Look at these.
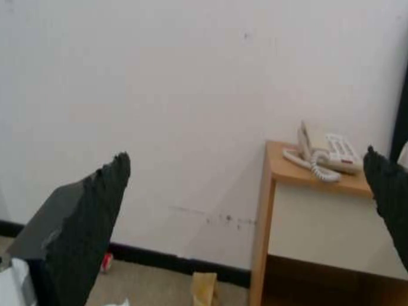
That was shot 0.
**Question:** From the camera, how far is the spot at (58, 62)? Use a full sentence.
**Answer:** The spot at (58, 62) has a depth from the camera of 112.0 cm.

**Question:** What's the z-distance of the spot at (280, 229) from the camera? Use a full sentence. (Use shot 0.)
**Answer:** In camera coordinates, the spot at (280, 229) has a depth of 75.2 cm.

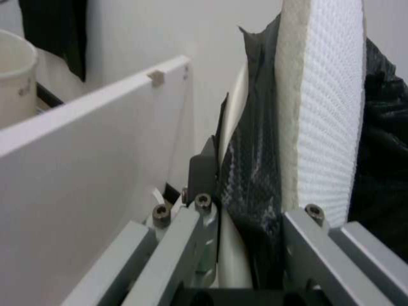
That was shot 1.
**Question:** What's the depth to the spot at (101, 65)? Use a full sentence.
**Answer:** From the viewpoint of this photo, the spot at (101, 65) is 74.6 cm away.

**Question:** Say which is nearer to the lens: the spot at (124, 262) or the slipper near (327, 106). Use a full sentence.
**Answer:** Of the spot at (124, 262) and the slipper near (327, 106), the shallower in depth is the spot at (124, 262).

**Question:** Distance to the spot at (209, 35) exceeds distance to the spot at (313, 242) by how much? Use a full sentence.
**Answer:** The spot at (209, 35) is farther from the camera than the spot at (313, 242) by 49.4 cm.

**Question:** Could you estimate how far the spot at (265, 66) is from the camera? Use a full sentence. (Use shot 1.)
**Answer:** The spot at (265, 66) lies at roughly 10.8 cm from the camera.

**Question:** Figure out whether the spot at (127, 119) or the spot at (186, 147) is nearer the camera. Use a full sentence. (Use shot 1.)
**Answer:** Of the spot at (186, 147) and the spot at (127, 119), the one in front from the camera's view is the spot at (127, 119).

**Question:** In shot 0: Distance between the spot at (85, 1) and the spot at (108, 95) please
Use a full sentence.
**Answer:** In the real scene, the spot at (85, 1) and the spot at (108, 95) are separated by 25.3 cm, point to point.

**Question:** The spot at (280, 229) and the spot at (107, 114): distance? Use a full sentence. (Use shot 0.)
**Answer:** The straight-line distance between the spot at (280, 229) and the spot at (107, 114) is 72.6 cm.

